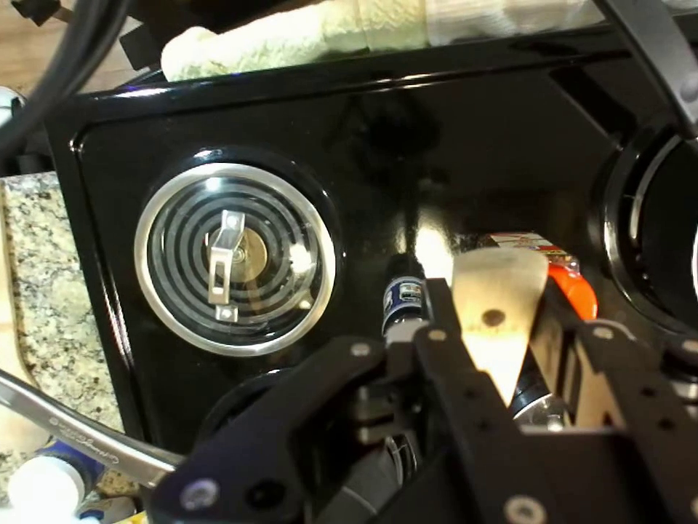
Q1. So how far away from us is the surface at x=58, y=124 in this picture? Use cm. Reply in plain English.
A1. In camera coordinates, the surface at x=58, y=124 has a depth of 47.2cm.

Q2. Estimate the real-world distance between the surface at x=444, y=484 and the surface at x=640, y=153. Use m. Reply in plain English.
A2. As the crow flies, the surface at x=444, y=484 to the surface at x=640, y=153 is 0.449m.

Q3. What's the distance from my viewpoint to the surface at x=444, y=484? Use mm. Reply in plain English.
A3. The surface at x=444, y=484 has a depth from the camera of 83mm.

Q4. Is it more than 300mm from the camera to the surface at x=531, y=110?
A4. Yes.

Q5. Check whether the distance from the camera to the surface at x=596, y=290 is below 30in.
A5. Yes.

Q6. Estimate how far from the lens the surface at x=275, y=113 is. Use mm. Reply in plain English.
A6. In this image, the depth of the surface at x=275, y=113 is roughly 463mm.

